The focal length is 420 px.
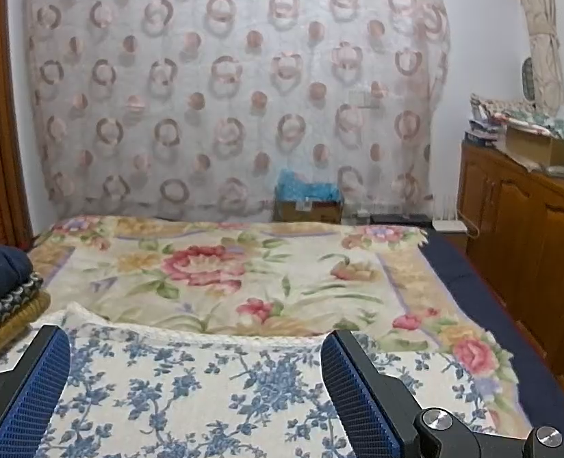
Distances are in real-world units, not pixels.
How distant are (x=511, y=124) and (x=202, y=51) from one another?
151.6 centimetres

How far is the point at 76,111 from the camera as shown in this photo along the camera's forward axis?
201.7 centimetres

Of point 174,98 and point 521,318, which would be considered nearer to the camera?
point 521,318

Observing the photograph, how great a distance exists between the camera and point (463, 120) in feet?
7.036

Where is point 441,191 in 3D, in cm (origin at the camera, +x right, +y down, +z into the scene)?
(91.1, -20.1, 226.5)

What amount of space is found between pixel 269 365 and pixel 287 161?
1.812 metres

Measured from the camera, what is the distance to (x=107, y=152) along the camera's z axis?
82.97 inches

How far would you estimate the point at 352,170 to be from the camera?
218.6 centimetres

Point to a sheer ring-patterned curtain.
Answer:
(233, 74)

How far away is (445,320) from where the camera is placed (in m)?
0.998

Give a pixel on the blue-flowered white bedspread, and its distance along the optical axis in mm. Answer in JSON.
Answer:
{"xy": [206, 450], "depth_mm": 323}

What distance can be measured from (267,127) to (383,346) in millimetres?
1475

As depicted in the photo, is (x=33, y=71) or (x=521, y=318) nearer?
(x=521, y=318)

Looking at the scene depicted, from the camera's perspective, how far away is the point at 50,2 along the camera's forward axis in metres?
1.791

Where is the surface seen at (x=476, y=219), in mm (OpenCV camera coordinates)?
(1048, -47, 2089)

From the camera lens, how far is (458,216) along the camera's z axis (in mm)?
2305

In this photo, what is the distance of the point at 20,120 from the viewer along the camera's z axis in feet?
6.515

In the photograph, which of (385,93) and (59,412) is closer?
(59,412)

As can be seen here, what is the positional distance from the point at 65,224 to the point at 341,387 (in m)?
1.534
